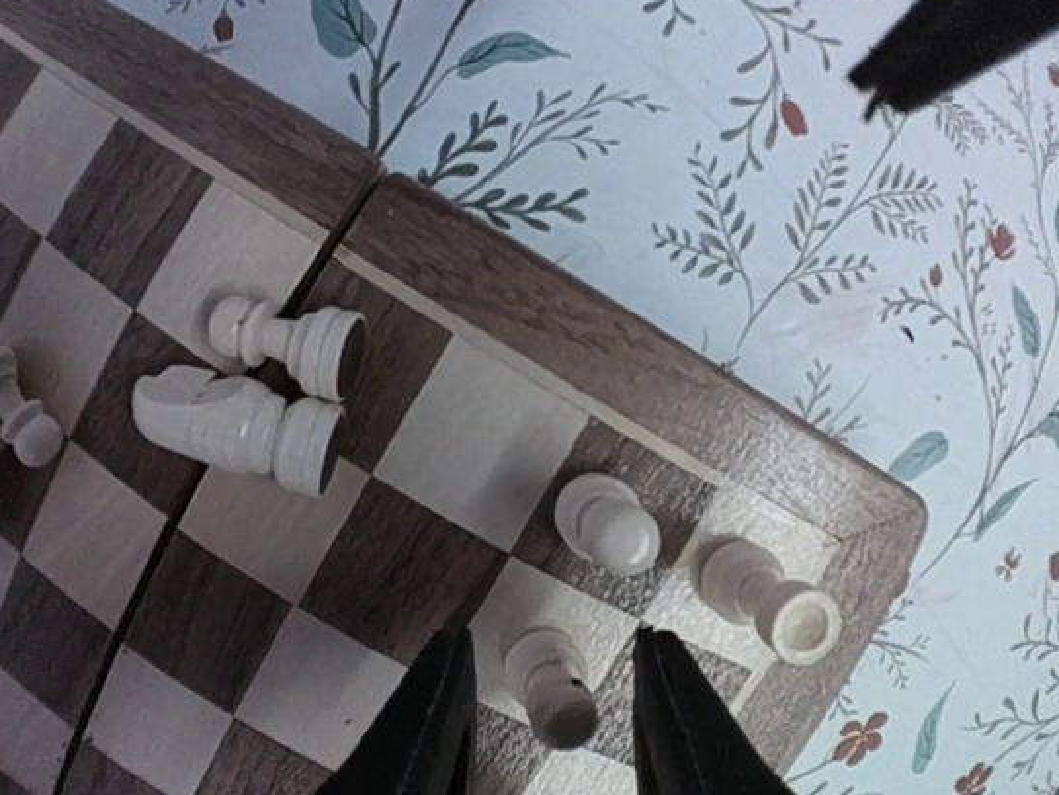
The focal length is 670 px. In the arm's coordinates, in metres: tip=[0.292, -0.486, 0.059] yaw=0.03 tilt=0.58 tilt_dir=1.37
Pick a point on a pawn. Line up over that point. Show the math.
Pawn: pixel (604, 524)
Spot straight below the gripper: (536, 608)
Offset right in the image ≈ 0.008 m
Offset up in the image ≈ 0.022 m
Image right, in the arm's axes = (cos(yaw), sin(yaw)) = (cos(0.03), sin(0.03)) = (1.000, 0.030)
Image up, in the arm's axes = (-sin(yaw), cos(yaw)) = (-0.030, 1.000)
Move = offset right × image right + offset up × image up = 0.008 × (1.000, 0.030) + 0.022 × (-0.030, 1.000) = (0.007, 0.022) m
Target = tip + move = (0.292, -0.486) + (0.007, 0.022) = (0.299, -0.464) m
Length of the move = √(0.007² + 0.022²) = 0.023 m
Lined up to begin with (within 0.02 m)? 0.023 ≥ 0.02, so no
